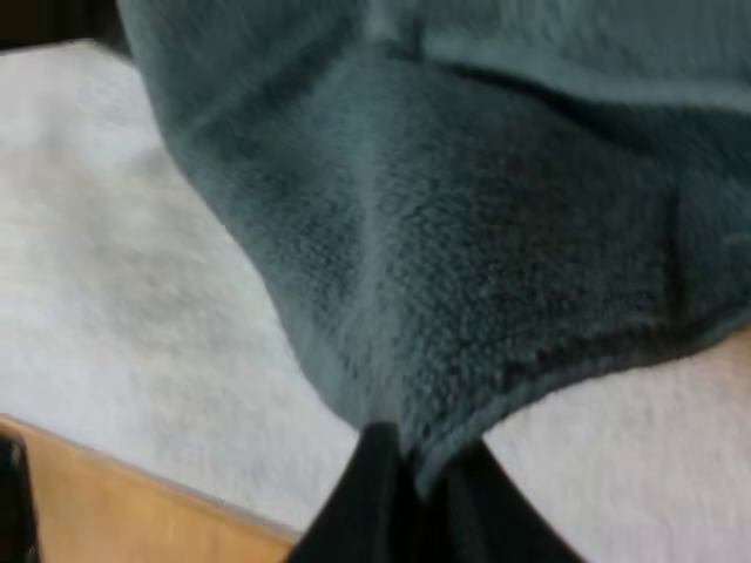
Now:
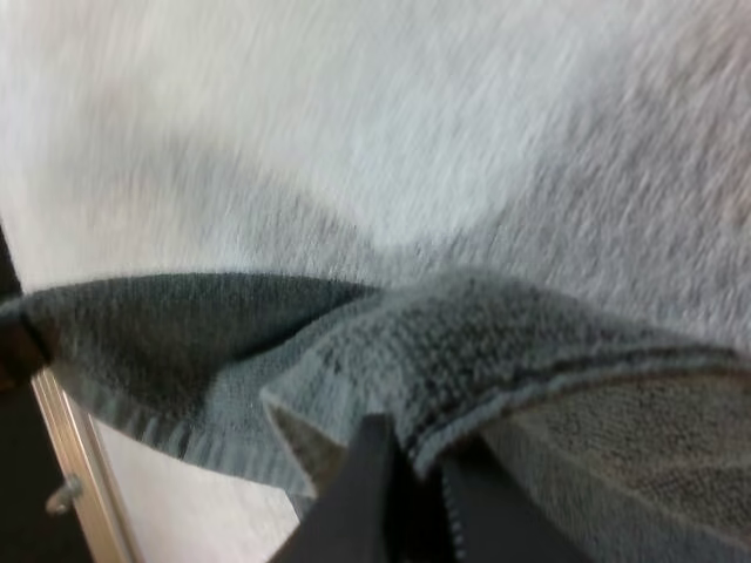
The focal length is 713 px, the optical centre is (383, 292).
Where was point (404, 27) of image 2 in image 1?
out of view
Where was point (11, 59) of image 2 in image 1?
out of view
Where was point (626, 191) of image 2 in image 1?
out of view
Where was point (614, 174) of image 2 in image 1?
out of view
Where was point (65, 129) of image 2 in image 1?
out of view
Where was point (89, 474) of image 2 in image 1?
out of view
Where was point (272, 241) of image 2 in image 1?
out of view
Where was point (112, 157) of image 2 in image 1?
out of view
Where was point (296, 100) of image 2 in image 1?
out of view
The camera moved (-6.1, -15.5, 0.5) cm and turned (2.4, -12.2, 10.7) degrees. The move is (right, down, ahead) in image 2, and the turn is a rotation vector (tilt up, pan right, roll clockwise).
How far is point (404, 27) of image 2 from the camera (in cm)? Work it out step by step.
In image 1: out of view, so can't triangulate
Depth by eye ≈ 25.6 cm
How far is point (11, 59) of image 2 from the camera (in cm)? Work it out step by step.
In image 1: out of view, so can't triangulate
Depth by eye ≈ 49.3 cm
